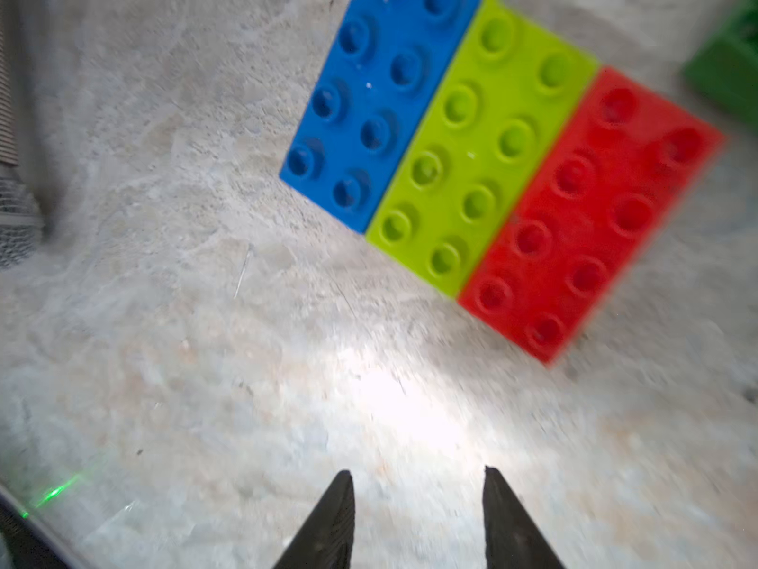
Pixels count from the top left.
Should the end effector go left or right so it's aligned with the built block at pixel 631,151?

Right

What's the range from the camera to the joined lego block at pixel 518,79?

3.3 in

What's the approach-axis offset to the built block at pixel 631,151 from the fingertips?

1.0 in

Which way, and how far, should the hand shift sideways to be centered on the joined lego block at pixel 518,79?

Right by 1.0 in

